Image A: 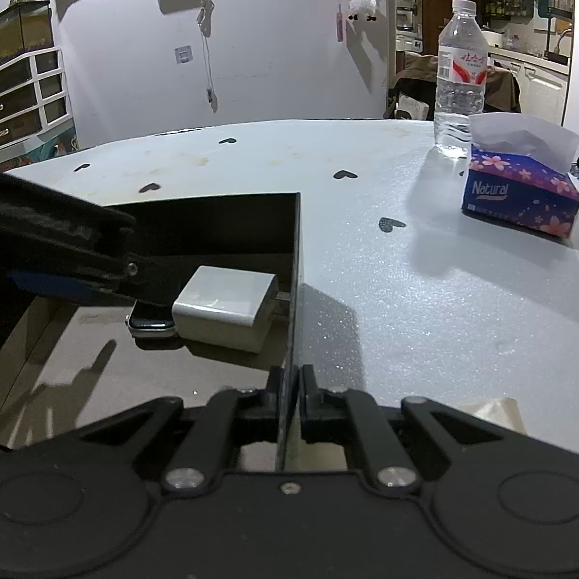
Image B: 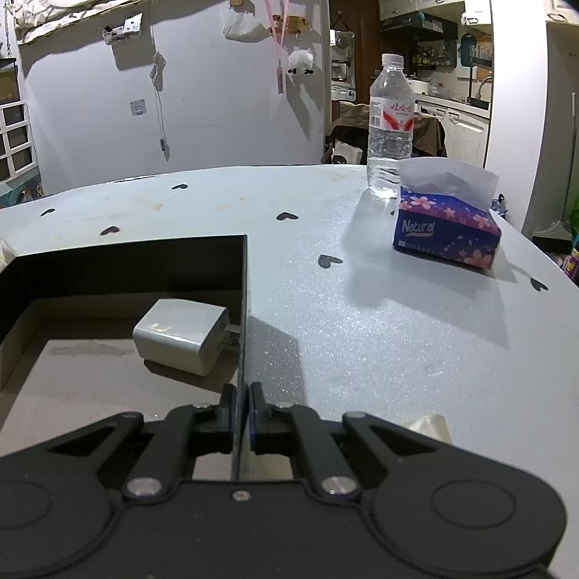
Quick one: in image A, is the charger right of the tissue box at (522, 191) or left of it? left
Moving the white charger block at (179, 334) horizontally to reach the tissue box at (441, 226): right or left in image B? right
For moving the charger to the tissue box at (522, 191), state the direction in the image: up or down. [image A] up
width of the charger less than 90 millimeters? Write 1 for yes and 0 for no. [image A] 1
